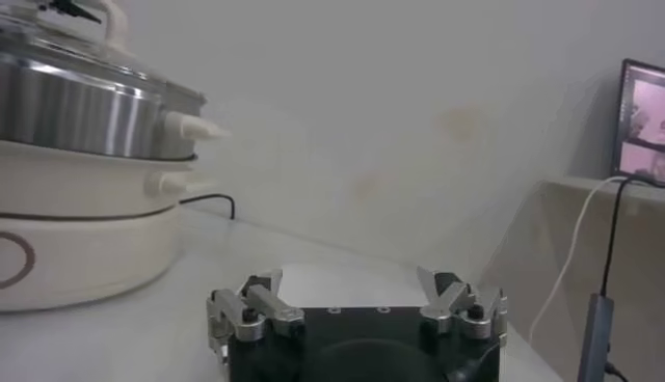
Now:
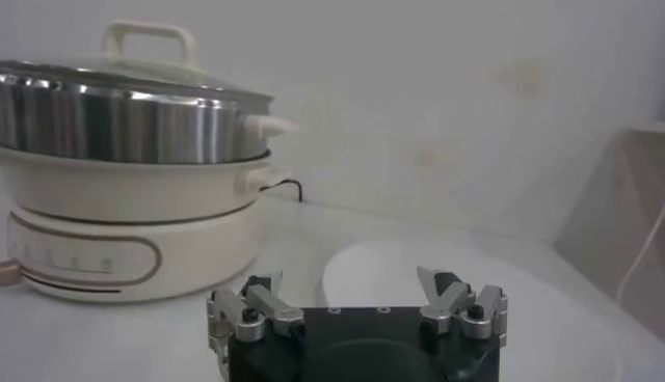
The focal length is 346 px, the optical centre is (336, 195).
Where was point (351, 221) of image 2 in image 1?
[283, 243]
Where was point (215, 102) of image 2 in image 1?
[137, 91]
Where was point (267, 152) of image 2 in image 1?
[192, 156]
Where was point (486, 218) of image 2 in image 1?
[417, 253]
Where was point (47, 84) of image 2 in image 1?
out of view
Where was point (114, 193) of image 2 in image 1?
out of view
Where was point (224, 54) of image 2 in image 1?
[170, 56]
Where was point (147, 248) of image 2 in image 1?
[22, 245]
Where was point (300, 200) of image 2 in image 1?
[232, 218]
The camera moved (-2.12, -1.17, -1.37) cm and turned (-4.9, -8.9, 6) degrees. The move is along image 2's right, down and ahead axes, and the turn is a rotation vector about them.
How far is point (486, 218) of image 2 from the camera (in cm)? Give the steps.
In image 1: (417, 253)
Lens distortion: small
Corrected for the turn = (417, 253) rotated by (4.9, 8.9, -6) degrees = (480, 213)
Shift in x = 480 - 486 = -6 px, too small to triangulate
Depth by eye ≈ 72.1 cm
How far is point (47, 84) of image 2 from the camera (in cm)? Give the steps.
In image 1: out of view, so can't triangulate
Depth by eye ≈ 27.8 cm
